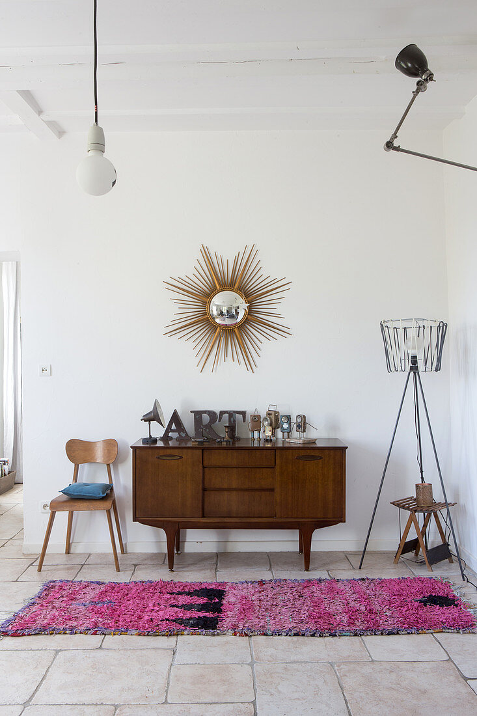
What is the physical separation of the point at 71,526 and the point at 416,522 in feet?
7.33

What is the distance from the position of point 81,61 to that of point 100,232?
3.80 feet

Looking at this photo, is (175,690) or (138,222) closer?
(175,690)

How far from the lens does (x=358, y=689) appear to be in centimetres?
225

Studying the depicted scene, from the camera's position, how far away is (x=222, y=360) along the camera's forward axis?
3889 millimetres

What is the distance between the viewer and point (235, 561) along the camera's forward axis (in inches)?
144

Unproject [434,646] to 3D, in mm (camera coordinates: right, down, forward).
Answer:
(884, 1300, 2578)

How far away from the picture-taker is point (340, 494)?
3.45 metres

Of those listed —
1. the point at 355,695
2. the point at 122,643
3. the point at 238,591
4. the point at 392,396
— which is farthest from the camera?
the point at 392,396

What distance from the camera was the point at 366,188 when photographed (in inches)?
154

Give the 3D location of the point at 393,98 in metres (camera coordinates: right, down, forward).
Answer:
(0.94, -1.57, 3.46)

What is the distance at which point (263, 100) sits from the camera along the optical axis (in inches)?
136

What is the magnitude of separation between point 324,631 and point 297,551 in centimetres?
115

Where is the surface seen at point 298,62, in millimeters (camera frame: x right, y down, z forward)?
(313, -1543, 2986)

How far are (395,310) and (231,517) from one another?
1.75m

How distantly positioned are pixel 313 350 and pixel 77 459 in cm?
174

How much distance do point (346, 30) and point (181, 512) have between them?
275cm

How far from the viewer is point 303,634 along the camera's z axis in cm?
266

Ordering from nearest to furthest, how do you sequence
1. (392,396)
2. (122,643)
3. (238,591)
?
(122,643) → (238,591) → (392,396)

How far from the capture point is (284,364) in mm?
3885

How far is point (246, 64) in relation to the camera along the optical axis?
2.99 m

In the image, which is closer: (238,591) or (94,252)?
(238,591)

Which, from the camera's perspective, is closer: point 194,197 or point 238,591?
point 238,591
